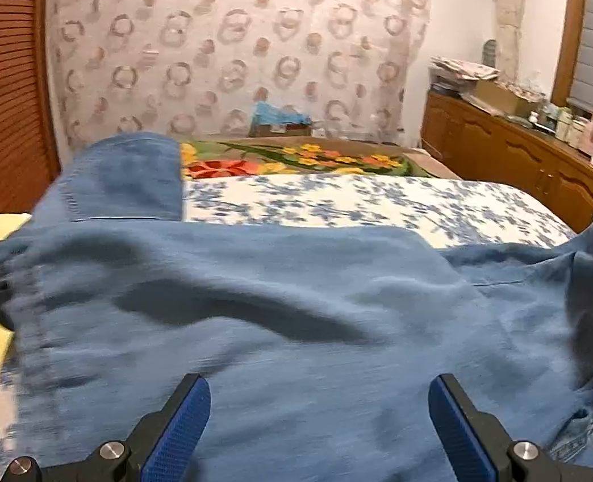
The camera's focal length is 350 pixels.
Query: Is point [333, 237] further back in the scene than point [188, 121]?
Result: No.
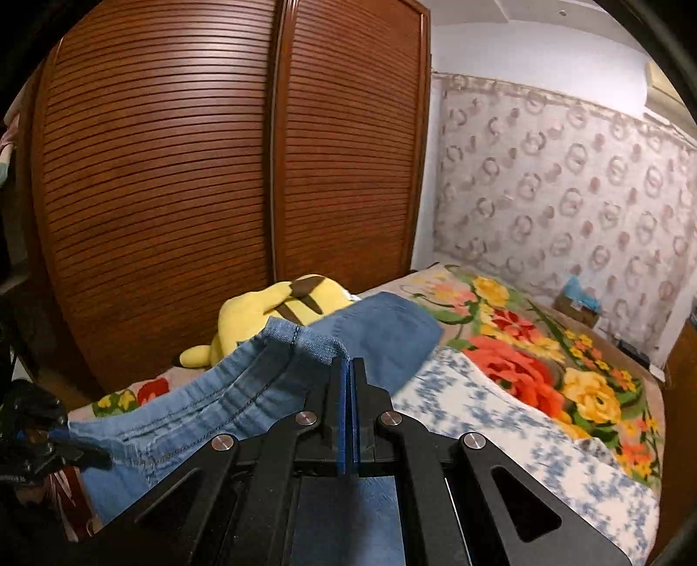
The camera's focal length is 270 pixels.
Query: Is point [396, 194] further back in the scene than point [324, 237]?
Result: Yes.
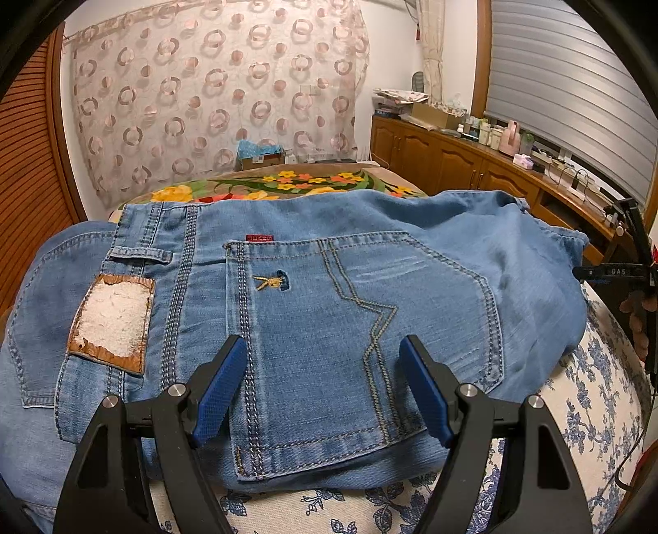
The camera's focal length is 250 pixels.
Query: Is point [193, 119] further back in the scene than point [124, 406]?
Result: Yes.
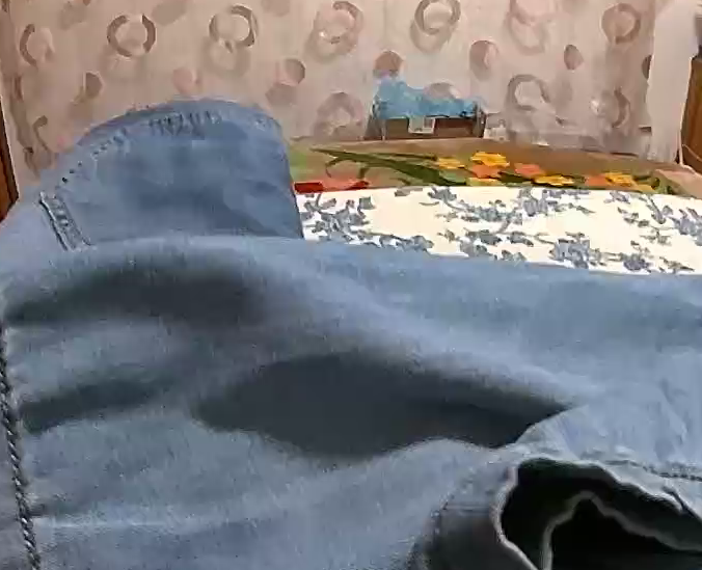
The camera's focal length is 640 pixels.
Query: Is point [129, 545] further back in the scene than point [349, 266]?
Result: No.
